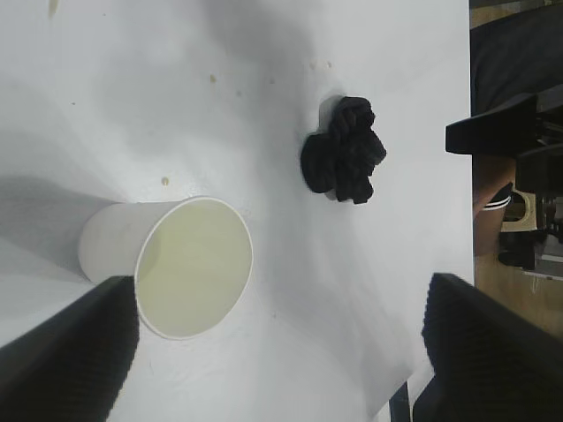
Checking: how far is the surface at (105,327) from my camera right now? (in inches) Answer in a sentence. From the viewpoint of this photo, the surface at (105,327) is 4.1 inches away.
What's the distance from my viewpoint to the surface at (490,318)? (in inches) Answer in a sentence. The surface at (490,318) appears at a camera distance of 3.7 inches.
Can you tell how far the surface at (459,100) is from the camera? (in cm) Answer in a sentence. From the viewpoint of this photo, the surface at (459,100) is 65.9 centimetres away.
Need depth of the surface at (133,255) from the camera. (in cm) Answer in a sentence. The distance from the camera to the surface at (133,255) is 20.0 centimetres.
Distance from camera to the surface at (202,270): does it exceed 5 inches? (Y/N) Y.
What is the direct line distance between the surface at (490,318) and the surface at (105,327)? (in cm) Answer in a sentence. The 3D distance between the surface at (490,318) and the surface at (105,327) comes to 8.2 centimetres.
